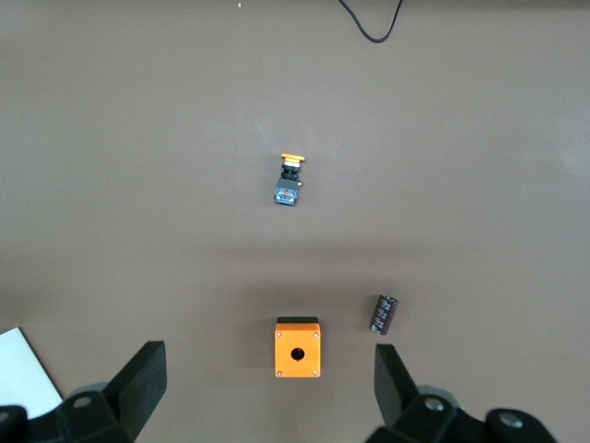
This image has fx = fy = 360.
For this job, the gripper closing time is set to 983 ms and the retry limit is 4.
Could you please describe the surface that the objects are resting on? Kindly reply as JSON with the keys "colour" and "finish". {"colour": "greyish beige", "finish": "smooth and plain"}
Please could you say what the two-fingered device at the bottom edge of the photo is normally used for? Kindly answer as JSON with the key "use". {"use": "gripping and picking up objects"}
Depth reading at point (168, 252)? Approx. 0.613 m
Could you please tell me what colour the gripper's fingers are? Black
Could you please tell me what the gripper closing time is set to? 983 ms
What's the range from the camera to the cube @ (298, 349)? Approx. 0.575 m
